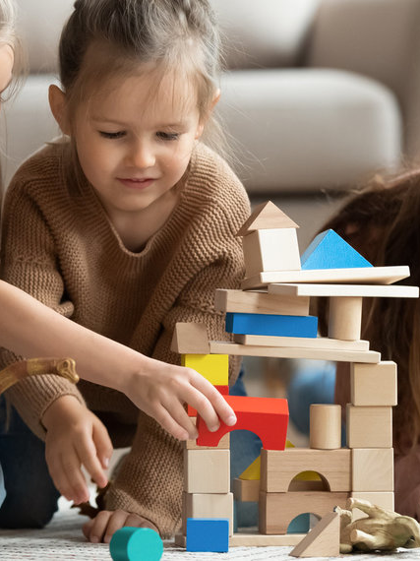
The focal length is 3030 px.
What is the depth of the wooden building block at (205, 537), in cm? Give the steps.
Endpoints: (185, 535), (230, 535)
Real span ≈ 3.6 cm
Span in the image = 230 - 185 = 45 px
Distance from the camera = focal length * real span / span in the image = 3030 * 3.6 / 45 = 242.4 cm
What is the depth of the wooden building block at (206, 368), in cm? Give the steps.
Endpoints: (181, 362), (230, 362)
Real span ≈ 3.9 cm
Span in the image = 230 - 181 = 49 px
Distance from the camera = focal length * real span / span in the image = 3030 * 3.9 / 49 = 241.2 cm
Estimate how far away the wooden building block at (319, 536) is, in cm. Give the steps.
Endpoints: (289, 553), (340, 553)
Real span ≈ 4.1 cm
Span in the image = 340 - 289 = 51 px
Distance from the camera = focal length * real span / span in the image = 3030 * 4.1 / 51 = 243.6 cm
